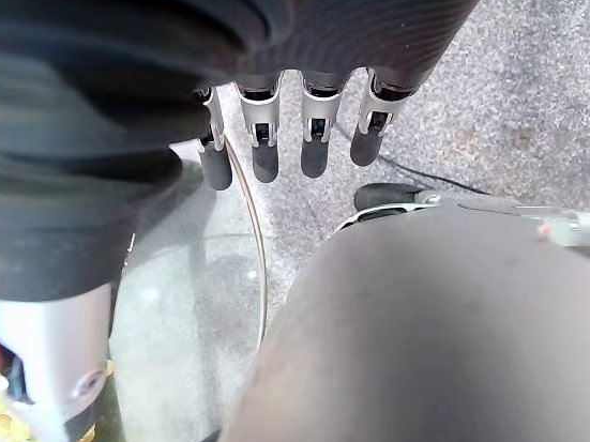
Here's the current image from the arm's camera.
The spot at pixel (190, 35) — depth? Reply in plain English.
Measured from the camera, the spot at pixel (190, 35) is 5.0 centimeters away.

Is the spot at pixel (518, 349) farther from the camera than the spot at pixel (260, 286), or is it the other way around? Reply in plain English.
Of the pair the spot at pixel (518, 349) and the spot at pixel (260, 286), the one farther out is the spot at pixel (260, 286).

Can you tell me whether the spot at pixel (511, 94) or the spot at pixel (286, 383) is closer to the camera? Reply in plain English.
In the comparison between the spot at pixel (511, 94) and the spot at pixel (286, 383), the closer to the camera is the spot at pixel (286, 383).

I want to know how far the spot at pixel (422, 340) is from the spot at pixel (260, 286). Reply in plain English.
Measured in 3D, the distance from the spot at pixel (422, 340) to the spot at pixel (260, 286) is 62.7 centimeters.

